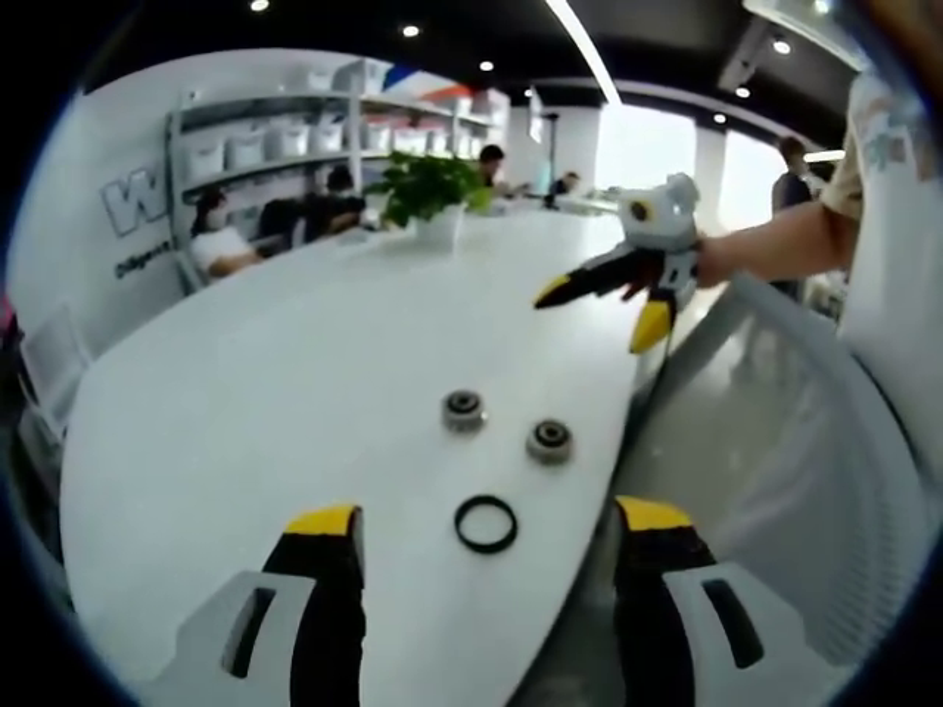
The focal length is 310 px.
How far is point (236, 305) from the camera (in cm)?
56.7
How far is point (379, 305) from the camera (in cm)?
52.8
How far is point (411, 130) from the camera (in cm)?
247.8
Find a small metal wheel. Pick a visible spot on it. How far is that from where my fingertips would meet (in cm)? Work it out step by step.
Where the fingertips would meet: at (490, 508), depth ~ 11.6 cm
Small metal wheel: at (548, 441), depth ~ 25.4 cm
Ahead = object depth - fingertip depth = 25.4 - 11.6 = 13.8 cm
Right of the fingertips ~ 5.3 cm
Down from the fingertips ~ 0.8 cm
Distance = sqrt(ahead**2 + right**2 + down**2) = sqrt(13.8**2 + 5.3**2 + 0.8**2) = 14.8 cm
